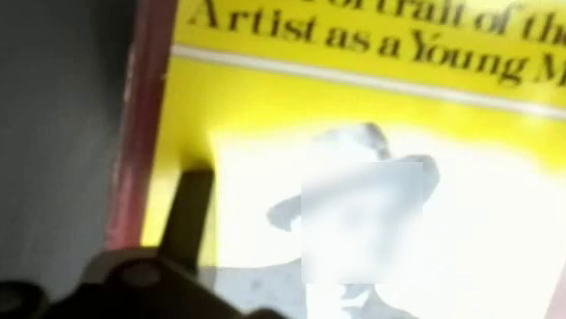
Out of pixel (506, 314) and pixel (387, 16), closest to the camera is pixel (387, 16).
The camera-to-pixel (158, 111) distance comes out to 14.4 centimetres.
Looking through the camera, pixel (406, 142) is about 14.8 centimetres away.
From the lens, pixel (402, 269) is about 15.8 centimetres away.
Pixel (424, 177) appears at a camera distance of 15.1 centimetres.
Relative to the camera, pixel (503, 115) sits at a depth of 14.7 centimetres.
